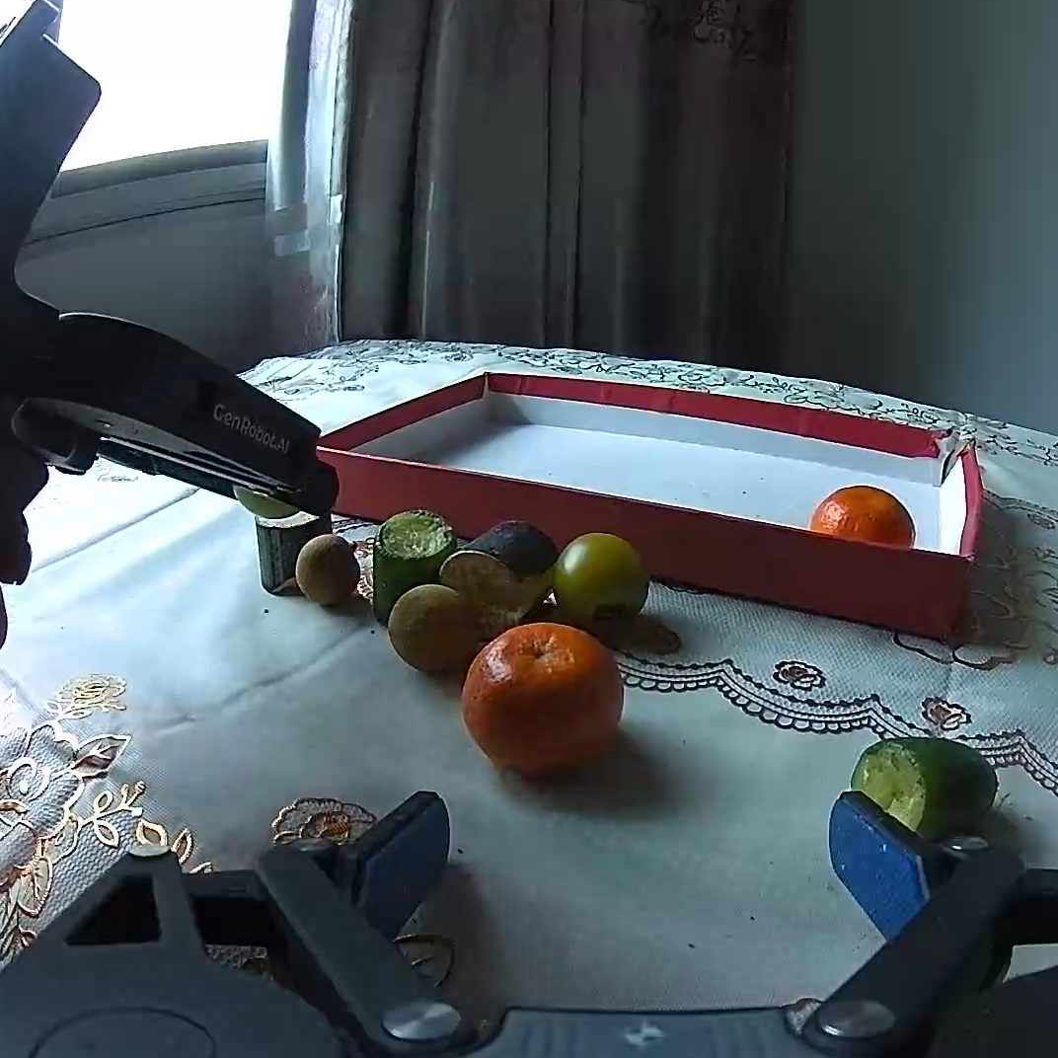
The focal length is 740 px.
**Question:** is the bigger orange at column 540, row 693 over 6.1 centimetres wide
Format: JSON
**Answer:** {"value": false}

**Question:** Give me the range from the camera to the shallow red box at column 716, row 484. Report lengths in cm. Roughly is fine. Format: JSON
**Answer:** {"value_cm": 39}

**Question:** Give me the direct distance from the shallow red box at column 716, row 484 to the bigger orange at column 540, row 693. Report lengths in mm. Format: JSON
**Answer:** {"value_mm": 237}

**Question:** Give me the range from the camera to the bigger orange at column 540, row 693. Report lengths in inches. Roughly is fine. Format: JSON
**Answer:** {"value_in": 7}

